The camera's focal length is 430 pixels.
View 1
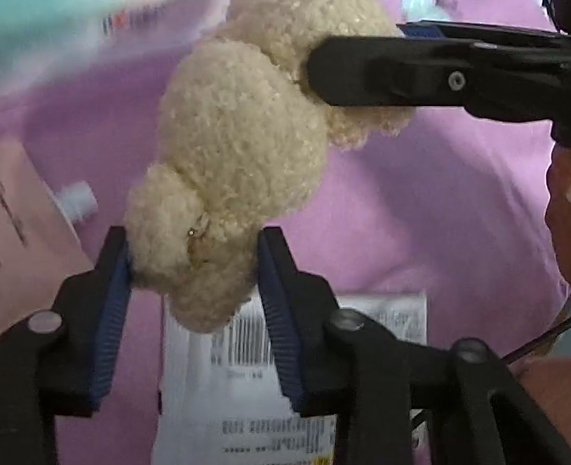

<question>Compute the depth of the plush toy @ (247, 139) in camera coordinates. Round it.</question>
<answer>0.10 m</answer>
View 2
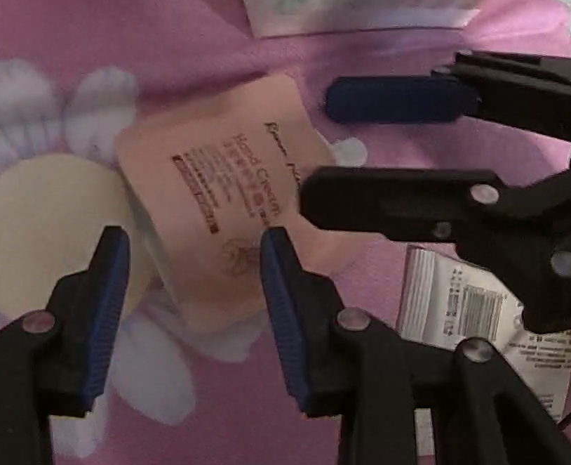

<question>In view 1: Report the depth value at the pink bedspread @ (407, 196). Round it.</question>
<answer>0.23 m</answer>
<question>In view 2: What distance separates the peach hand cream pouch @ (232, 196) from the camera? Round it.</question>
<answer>0.13 m</answer>
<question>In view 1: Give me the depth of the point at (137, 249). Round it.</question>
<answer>0.11 m</answer>
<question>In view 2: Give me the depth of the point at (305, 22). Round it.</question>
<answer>0.15 m</answer>
